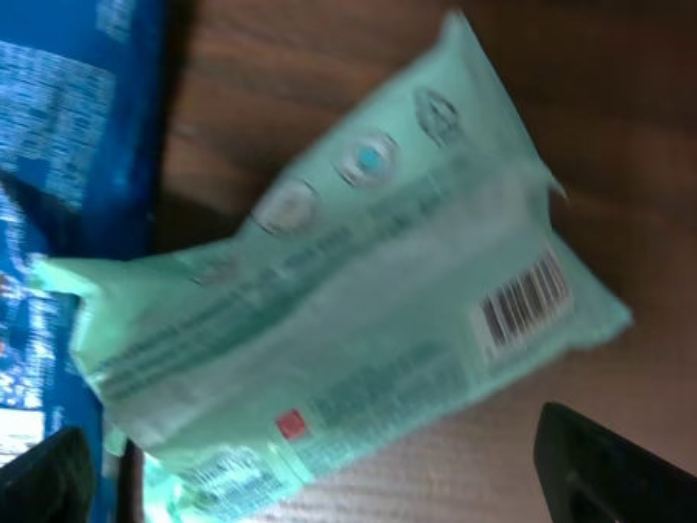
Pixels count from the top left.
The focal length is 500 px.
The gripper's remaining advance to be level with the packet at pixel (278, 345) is 1.2 centimeters.
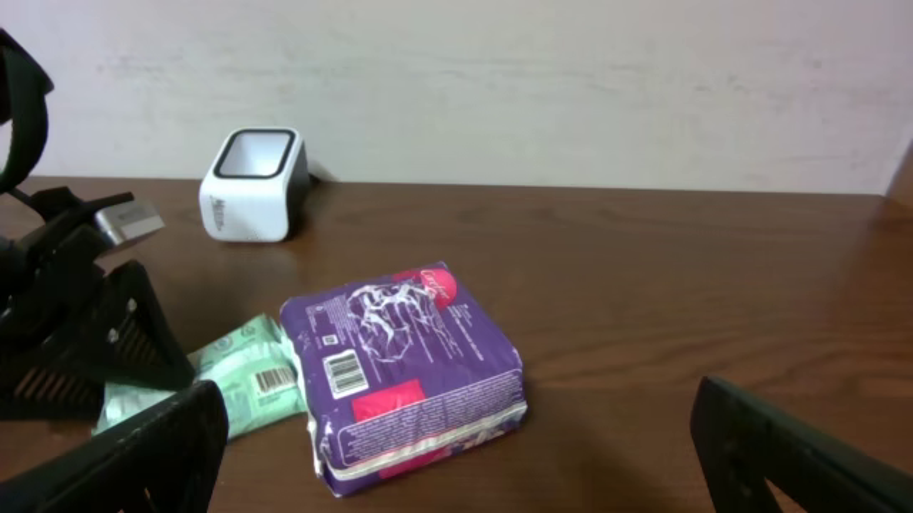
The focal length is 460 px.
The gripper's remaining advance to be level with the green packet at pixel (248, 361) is 15.8 centimeters.
